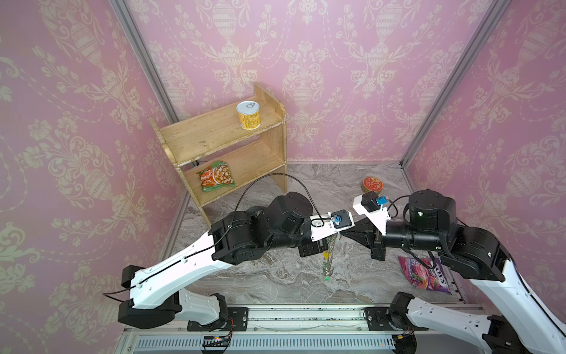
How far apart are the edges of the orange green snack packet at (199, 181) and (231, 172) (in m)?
0.124
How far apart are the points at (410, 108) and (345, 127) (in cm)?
29.5
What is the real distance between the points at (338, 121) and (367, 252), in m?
0.616
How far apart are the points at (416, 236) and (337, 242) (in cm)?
52.1
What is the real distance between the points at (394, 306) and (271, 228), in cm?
54.0
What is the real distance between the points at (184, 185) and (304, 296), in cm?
57.0
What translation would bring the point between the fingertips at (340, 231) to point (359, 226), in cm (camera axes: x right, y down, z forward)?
3.2, -2.1, -4.3
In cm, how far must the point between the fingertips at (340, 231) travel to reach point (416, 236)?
16.3
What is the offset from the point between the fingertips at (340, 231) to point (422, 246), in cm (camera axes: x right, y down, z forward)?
13.5, 0.7, -10.7
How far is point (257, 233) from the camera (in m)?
0.406
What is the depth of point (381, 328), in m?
0.723
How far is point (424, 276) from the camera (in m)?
0.795
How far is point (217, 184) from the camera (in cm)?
85.8
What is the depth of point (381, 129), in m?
1.102
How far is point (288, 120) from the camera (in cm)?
106.1
